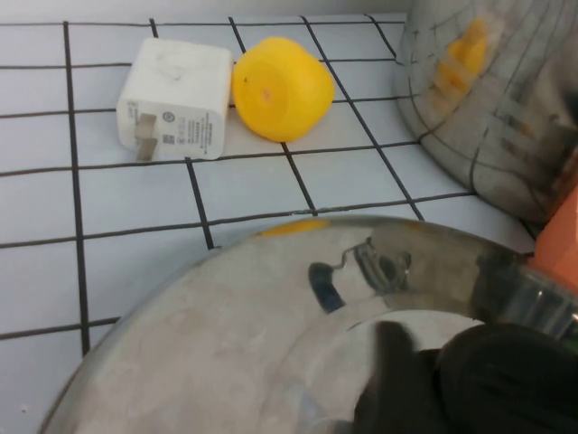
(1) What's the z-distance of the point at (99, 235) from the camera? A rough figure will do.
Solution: 0.21 meters
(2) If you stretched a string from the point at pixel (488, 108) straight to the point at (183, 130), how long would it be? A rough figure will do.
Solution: 0.13 meters
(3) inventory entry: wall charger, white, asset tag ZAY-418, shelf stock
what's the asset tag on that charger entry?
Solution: ZAY-418
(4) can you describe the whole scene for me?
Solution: a white surface with a black grid pattern holds a small white power adapter next to a round yellow object. a big shiny round metal piece fills much of the front, with a blurry black object over its lower right. a shiny metal container and part of something orange show along the right side.
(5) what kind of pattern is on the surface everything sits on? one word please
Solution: grid
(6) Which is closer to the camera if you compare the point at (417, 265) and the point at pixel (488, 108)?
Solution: The point at (417, 265)
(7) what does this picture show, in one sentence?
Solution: it's a close-up of a white power adapter, a round yellow object and some shiny metal items on a white surface with dark lines.
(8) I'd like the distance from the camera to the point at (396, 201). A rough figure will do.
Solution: 0.25 meters
